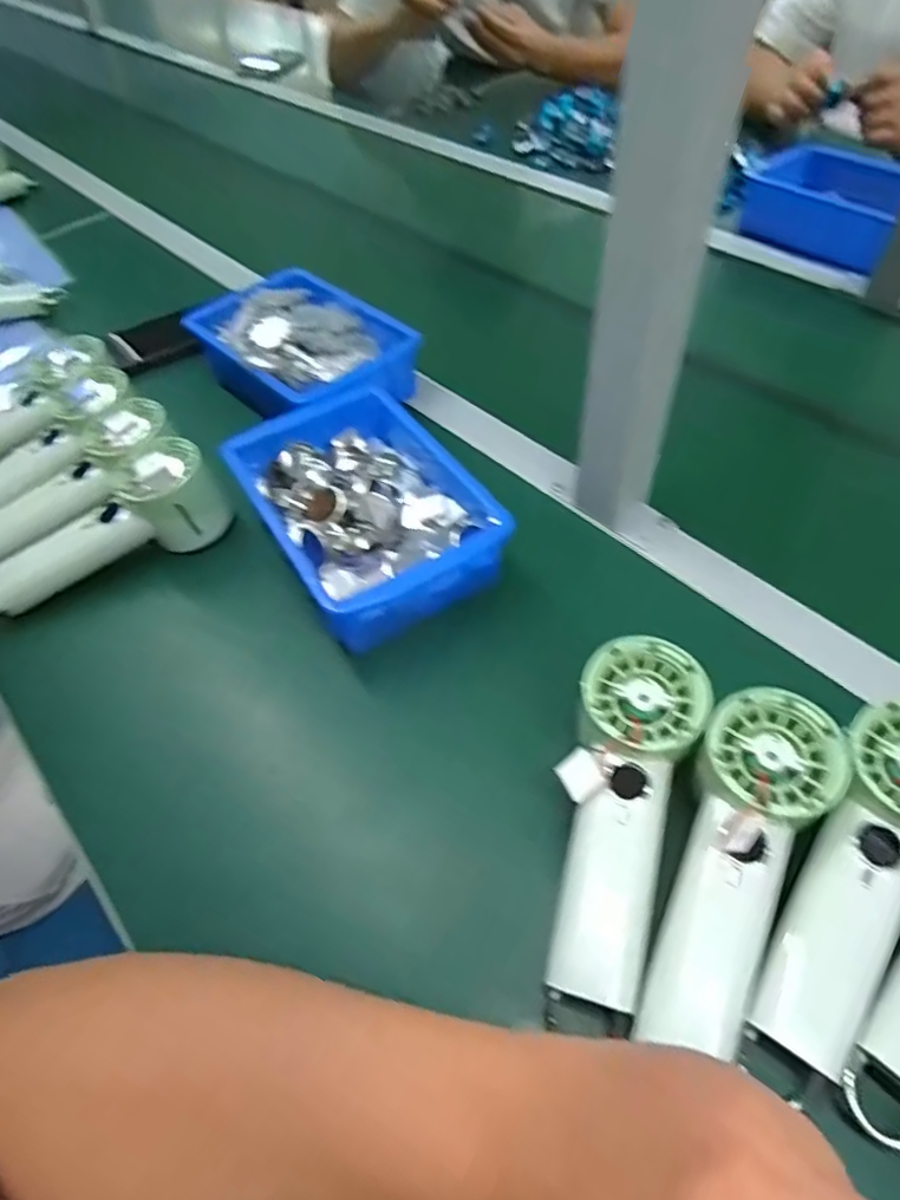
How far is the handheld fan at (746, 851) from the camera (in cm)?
31.5
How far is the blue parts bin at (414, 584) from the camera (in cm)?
49.1
